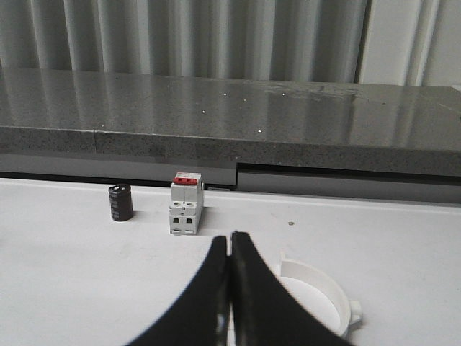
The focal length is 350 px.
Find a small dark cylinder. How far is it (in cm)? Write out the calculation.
Position in the image: (120, 191)
Edges: (119, 184), (123, 220)
Apparent size = √((123 - 119)² + (220 - 184)²) = 36 px
True size ≈ 5.2 cm
Depth = focal length · true size / apparent size = 350 · 5.2 / 36 = 50.6 cm
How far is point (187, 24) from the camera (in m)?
1.008
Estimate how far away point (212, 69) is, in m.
1.076
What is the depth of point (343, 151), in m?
0.540
